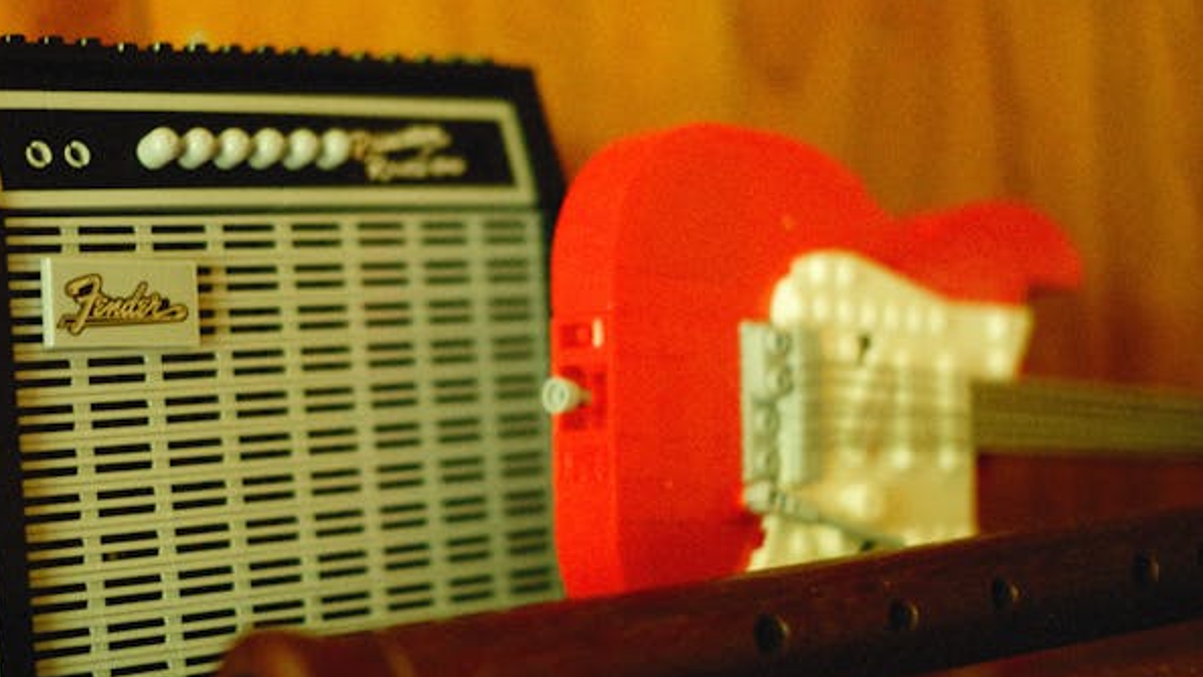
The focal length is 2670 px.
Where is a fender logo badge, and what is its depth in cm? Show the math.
Pixel: (114, 309)
Edges: (47, 303), (193, 307)
Size in the image = sqrt((193 - 47)^2 + (307 - 303)^2) = 146 px
Real size: about 2.3 cm
Depth = focal length * real size / size in the image = 2670 * 2.3 / 146 = 42.1 cm
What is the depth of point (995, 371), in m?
0.51
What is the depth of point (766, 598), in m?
0.39
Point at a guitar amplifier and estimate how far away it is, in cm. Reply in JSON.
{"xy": [156, 375], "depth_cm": 43.1}
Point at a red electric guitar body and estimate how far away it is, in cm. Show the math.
Pixel: (685, 321)
Edges: (555, 491), (859, 183)
Size in the image = sqrt((859 - 555)^2 + (491 - 183)^2) = 433 px
Real size: about 7.2 cm
Depth = focal length * real size / size in the image = 2670 * 7.2 / 433 = 44.4 cm
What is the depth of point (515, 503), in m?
0.48
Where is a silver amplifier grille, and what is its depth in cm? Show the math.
Pixel: (282, 440)
Edges: (31, 554), (545, 323)
Size in the image = sqrt((545 - 31)^2 + (554 - 323)^2) = 564 px
Real size: about 9.4 cm
Depth = focal length * real size / size in the image = 2670 * 9.4 / 564 = 44.5 cm
